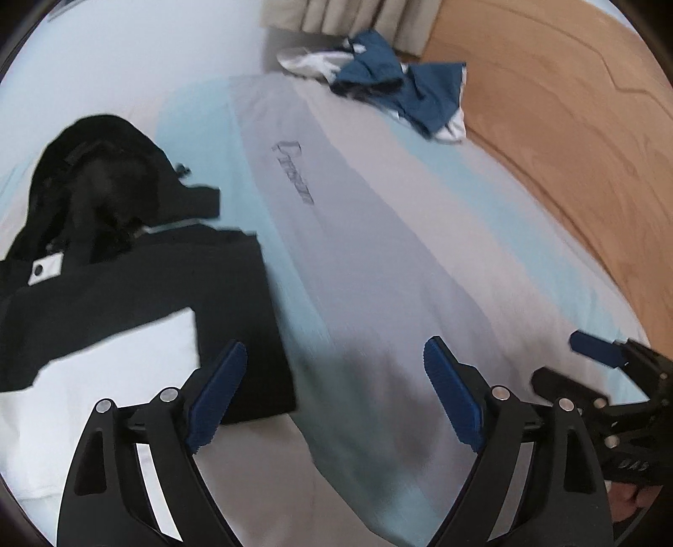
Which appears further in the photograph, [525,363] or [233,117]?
[233,117]

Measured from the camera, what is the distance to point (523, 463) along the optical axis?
0.15 m

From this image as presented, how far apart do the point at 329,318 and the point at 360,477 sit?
12.6 cm

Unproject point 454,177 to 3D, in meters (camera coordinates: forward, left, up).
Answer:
(0.402, -0.212, 0.177)

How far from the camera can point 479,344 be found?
8.52 inches

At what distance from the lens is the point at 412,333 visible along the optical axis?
0.21 m

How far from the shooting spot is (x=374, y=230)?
11.24 inches

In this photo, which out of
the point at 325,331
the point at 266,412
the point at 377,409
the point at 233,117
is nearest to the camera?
the point at 266,412

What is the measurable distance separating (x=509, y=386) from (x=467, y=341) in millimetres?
66

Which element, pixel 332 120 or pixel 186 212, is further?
pixel 332 120

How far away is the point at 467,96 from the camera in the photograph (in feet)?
1.60

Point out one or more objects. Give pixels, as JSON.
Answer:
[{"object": "black-and-white hooded jacket", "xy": [138, 295]}]

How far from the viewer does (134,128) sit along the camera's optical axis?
0.779ft

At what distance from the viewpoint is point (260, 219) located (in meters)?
0.27

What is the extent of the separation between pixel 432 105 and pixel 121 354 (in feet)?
2.11

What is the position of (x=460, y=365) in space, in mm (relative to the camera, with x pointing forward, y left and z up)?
(86, -47, -32)

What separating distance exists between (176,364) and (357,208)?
0.26 meters

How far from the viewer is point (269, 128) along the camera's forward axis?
0.38 m
